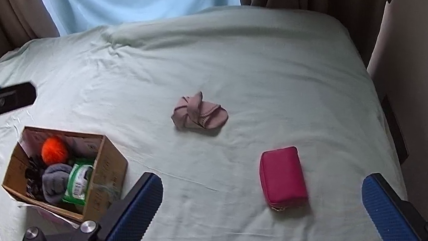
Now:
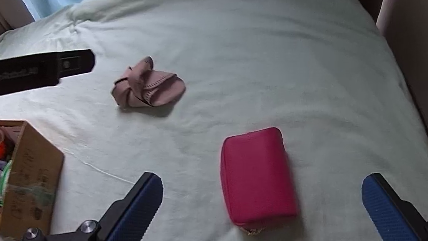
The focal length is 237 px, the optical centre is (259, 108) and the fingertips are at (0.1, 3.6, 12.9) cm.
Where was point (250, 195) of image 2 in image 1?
[280, 186]
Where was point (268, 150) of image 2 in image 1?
[290, 160]
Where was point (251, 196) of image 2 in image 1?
[280, 187]
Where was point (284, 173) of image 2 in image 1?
[299, 174]
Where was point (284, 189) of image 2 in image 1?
[300, 183]
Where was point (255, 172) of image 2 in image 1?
[283, 173]
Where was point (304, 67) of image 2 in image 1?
[312, 104]
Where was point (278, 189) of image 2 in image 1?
[297, 183]
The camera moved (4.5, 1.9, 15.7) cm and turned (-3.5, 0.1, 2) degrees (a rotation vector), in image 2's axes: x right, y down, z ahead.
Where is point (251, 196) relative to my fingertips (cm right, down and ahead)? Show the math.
Match in image 1: (280, 187)
Lens distortion: too large to triangulate
Estimated depth: about 21.0 cm
Right of the camera: about -0.8 cm
Down from the camera: about 8.2 cm
From the fingertips = (right, down, depth) - fingertips = (-0.8, 8.2, 21.0) - (0.1, 3.6, 12.9) = (-0.9, 4.6, 8.1) cm
Between the fingers? no
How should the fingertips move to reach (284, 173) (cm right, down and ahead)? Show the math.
Match in image 1: (299, 174)
Lens distortion: too large to triangulate
Estimated depth: about 22.1 cm
Right of the camera: about 2.4 cm
Down from the camera: about 6.3 cm
From the fingertips = (right, down, depth) - fingertips = (2.4, 6.3, 22.1) - (0.1, 3.6, 12.9) = (2.3, 2.7, 9.2) cm
Between the fingers? no
